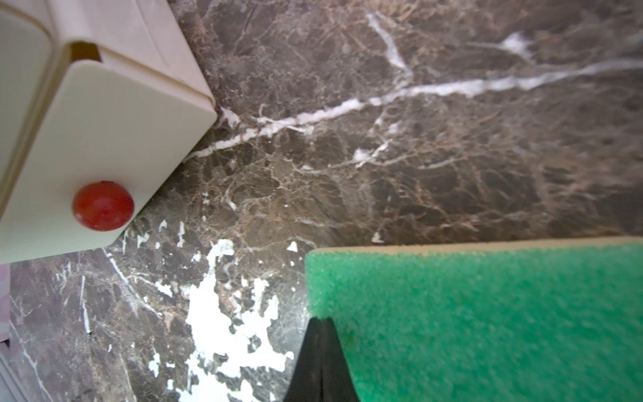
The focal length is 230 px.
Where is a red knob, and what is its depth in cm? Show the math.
Location: (103, 203)
Edges: (103, 181), (103, 230)
Size in pixels = 230 - 181 = 49 px
Actual size ≈ 3.0 cm
Distance = focal length · actual size / size in pixels = 230 · 3.0 / 49 = 14.1 cm
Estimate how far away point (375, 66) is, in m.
0.112
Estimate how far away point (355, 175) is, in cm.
11.7
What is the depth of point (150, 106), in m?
0.120
